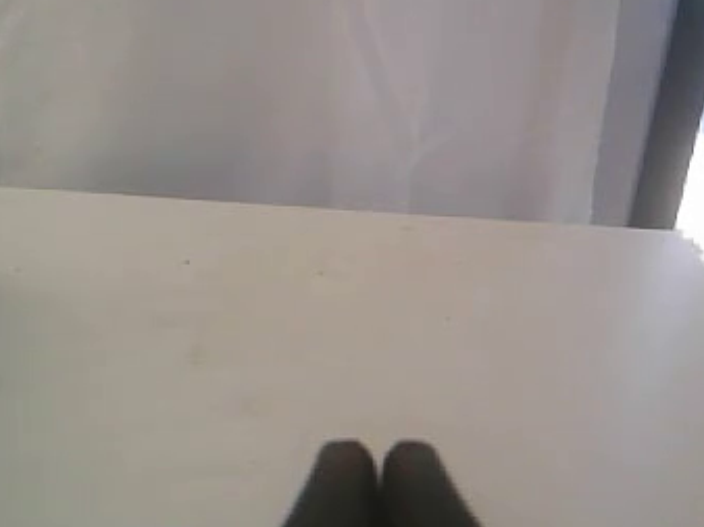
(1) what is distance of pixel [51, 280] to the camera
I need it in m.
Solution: 0.615 m
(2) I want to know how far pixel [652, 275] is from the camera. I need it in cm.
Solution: 71.4 cm
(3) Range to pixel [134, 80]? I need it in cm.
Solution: 75.0 cm
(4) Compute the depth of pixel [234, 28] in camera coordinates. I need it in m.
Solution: 0.736 m
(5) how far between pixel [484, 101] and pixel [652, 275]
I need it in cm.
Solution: 18.2 cm
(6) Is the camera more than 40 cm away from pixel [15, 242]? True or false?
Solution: true
